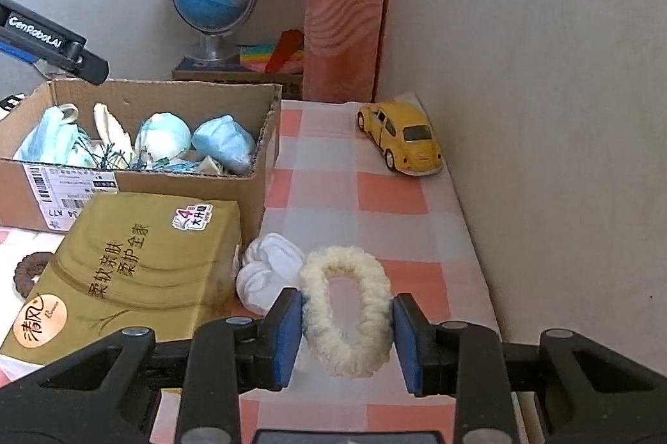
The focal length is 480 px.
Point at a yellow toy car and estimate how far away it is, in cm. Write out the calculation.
Location: (398, 127)
Endpoints: (382, 152), (427, 118)
Apparent size = √((427 − 382)² + (152 − 118)²) = 56 px
True size ≈ 5.1 cm
Depth = focal length × true size / apparent size = 480 × 5.1 / 56 = 43.7 cm
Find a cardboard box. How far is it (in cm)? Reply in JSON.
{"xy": [32, 196], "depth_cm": 28.7}
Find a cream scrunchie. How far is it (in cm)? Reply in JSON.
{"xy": [359, 358], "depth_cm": 13.1}
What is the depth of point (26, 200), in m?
0.290
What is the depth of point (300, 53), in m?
1.160
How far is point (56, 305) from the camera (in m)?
0.188
